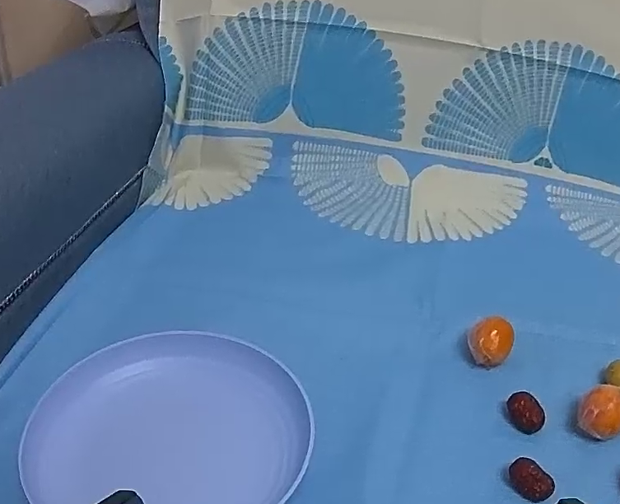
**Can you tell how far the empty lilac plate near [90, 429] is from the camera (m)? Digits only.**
0.407

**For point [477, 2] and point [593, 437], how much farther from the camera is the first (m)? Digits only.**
0.260

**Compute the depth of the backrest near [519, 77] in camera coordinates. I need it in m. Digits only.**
0.675

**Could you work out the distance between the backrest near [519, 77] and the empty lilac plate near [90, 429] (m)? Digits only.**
0.583

